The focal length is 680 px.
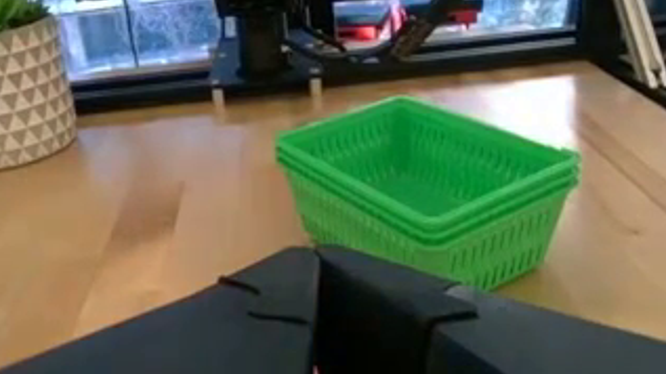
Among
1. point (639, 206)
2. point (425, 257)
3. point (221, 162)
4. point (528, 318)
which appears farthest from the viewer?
point (221, 162)

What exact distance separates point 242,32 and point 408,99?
12.41 inches

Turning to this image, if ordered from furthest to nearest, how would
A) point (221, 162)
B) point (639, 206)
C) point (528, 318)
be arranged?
1. point (221, 162)
2. point (639, 206)
3. point (528, 318)

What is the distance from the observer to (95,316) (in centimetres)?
39.8

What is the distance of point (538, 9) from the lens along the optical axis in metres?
0.841

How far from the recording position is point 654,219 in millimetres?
467

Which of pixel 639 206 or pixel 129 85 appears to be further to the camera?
pixel 129 85

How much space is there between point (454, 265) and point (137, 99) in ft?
1.621

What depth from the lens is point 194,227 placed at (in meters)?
0.491

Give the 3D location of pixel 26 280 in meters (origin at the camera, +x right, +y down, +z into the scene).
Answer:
(-0.206, 0.063, 0.437)

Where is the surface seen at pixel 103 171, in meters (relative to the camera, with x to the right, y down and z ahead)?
(-0.206, -0.014, 0.592)

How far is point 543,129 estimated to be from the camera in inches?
24.19

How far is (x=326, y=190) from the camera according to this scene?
0.402m

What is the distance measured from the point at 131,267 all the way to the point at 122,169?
0.568ft

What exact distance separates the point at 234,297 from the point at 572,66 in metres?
0.751

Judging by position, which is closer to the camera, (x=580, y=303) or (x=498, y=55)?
(x=580, y=303)

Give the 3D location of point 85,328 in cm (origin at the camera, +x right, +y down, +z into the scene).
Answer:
(-14.6, 8.4, 38.8)

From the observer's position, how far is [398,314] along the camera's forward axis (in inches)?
2.98

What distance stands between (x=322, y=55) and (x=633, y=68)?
12.61 inches

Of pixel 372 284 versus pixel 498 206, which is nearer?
pixel 372 284

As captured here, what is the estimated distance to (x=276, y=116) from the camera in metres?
0.685

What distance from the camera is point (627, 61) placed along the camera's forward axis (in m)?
0.749

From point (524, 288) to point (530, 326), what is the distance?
1.146 feet
